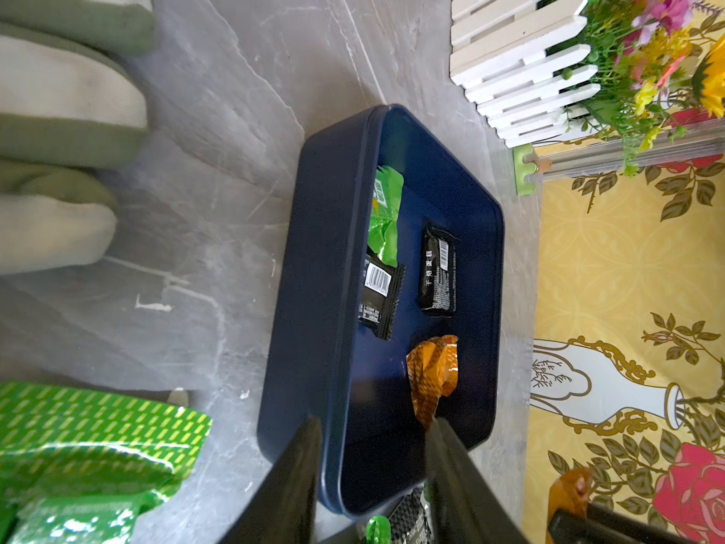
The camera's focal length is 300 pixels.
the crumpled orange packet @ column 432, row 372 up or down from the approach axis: Down
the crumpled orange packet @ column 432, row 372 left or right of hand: Right
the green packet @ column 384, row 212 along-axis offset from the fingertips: 5.2 inches
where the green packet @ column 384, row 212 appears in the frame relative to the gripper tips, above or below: Above
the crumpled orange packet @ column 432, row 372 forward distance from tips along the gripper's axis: 4.6 inches
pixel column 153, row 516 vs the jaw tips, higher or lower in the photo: Lower
